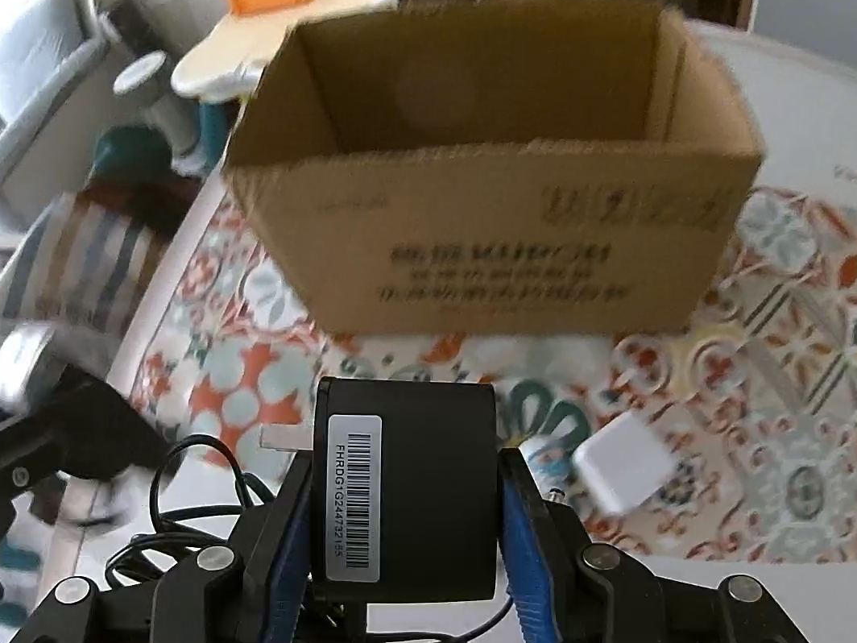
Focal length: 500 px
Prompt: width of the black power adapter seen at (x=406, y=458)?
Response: Approx. 0.040 m

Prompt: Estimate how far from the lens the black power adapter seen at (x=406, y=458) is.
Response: Approx. 0.105 m

